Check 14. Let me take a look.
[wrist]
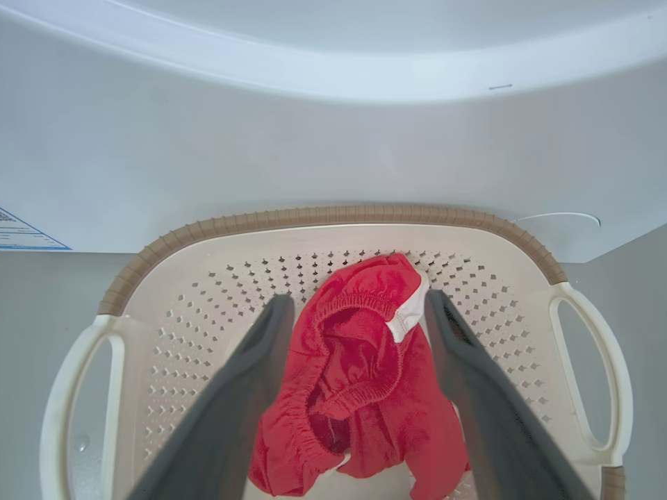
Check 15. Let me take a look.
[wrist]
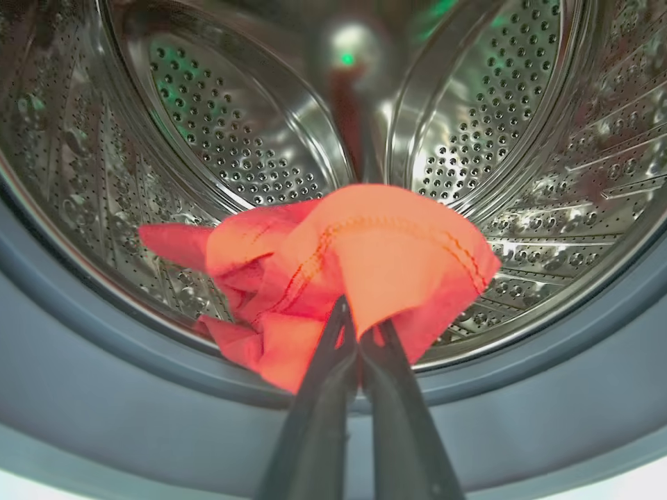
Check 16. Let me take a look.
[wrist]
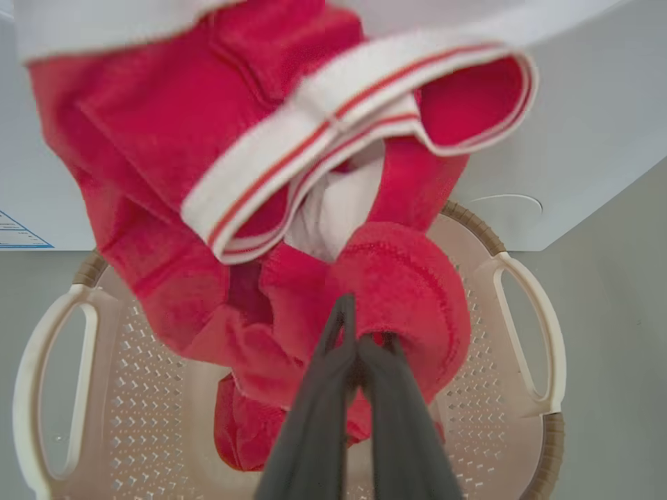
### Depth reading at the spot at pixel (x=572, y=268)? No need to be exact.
It's roughly 392 millimeters from the lens.

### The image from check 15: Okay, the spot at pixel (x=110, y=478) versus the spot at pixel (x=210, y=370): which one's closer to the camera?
Should be the spot at pixel (x=110, y=478).

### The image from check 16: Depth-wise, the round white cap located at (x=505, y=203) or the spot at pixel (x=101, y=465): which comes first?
the spot at pixel (x=101, y=465)

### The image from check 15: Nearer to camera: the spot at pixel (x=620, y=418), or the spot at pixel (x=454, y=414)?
The spot at pixel (x=620, y=418), by the look of it.

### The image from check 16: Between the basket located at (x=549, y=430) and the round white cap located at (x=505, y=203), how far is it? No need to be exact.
Approximately 190 millimeters.

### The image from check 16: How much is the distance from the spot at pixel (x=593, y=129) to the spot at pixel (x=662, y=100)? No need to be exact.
Around 42 millimeters, point to point.

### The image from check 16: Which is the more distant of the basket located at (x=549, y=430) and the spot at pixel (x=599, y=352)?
The spot at pixel (x=599, y=352) lies farther out.

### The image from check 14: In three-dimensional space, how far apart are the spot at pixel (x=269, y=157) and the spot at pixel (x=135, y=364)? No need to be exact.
Close to 152 millimeters.

